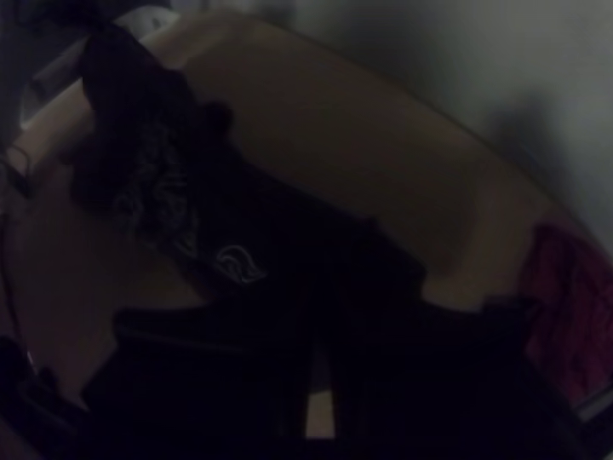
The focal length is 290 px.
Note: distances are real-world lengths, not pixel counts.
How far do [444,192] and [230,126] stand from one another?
331mm

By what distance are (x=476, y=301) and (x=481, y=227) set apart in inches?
4.04

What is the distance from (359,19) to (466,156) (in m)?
0.394

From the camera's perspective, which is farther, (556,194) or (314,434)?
(556,194)

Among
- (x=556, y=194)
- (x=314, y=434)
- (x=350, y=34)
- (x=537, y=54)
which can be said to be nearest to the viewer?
(x=314, y=434)

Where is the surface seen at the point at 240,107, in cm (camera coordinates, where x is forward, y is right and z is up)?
(43.7, -11.0, 19.5)

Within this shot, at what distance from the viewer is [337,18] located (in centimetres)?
55.0

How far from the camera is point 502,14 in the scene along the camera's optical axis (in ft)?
0.963

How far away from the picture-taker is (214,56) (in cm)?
50.9

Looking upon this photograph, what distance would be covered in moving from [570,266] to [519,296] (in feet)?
0.250

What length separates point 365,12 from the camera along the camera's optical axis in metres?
0.489

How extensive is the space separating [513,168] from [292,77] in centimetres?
41.9

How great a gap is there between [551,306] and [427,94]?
0.490 m

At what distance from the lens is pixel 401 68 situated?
0.540 m

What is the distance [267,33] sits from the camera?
0.549 m

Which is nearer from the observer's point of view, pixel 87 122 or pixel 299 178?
pixel 299 178

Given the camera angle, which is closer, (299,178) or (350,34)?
(299,178)

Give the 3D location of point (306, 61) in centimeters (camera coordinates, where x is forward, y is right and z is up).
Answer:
(49.4, -0.3, 32.0)

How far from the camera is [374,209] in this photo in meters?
0.357

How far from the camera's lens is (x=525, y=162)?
0.460 metres

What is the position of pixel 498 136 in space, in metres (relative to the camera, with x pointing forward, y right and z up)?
(0.475, 0.387, 0.179)

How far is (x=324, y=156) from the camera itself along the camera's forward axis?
39.3 cm

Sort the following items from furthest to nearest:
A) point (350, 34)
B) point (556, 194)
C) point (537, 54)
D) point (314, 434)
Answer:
point (350, 34) → point (556, 194) → point (537, 54) → point (314, 434)
